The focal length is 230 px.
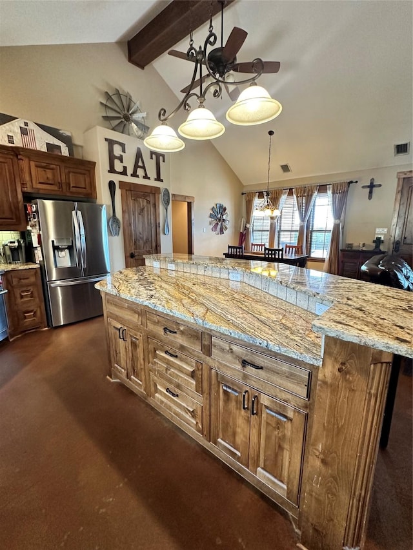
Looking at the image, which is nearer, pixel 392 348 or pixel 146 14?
pixel 392 348

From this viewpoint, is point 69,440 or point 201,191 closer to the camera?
point 69,440

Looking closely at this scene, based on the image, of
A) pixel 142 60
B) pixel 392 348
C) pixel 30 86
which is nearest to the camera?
pixel 392 348

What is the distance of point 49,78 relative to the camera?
10.8 feet

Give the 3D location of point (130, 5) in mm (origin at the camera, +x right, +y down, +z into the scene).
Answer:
(-970, -3451, 2982)

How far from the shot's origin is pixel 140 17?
3363mm

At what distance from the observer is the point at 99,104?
12.4 ft

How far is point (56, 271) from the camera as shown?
10.4ft

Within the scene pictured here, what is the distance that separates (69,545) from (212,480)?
0.70 metres

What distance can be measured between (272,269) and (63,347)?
256 centimetres

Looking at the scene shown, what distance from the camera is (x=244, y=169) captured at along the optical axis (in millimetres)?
6496

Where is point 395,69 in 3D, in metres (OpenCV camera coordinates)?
(2.79, -3.05, 3.45)

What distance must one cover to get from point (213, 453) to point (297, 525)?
511mm

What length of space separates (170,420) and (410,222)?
5.88 meters

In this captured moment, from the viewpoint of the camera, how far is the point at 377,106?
13.1 ft

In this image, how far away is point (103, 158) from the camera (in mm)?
3600

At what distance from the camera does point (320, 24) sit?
10.5 feet

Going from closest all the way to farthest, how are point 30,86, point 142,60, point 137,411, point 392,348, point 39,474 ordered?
point 392,348 < point 39,474 < point 137,411 < point 30,86 < point 142,60

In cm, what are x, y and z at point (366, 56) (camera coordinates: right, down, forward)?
(232, -318, 339)

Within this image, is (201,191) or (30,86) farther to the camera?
(201,191)

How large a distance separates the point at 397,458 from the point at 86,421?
2092 millimetres

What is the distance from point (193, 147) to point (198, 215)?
156 centimetres

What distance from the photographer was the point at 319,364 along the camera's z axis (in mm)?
849
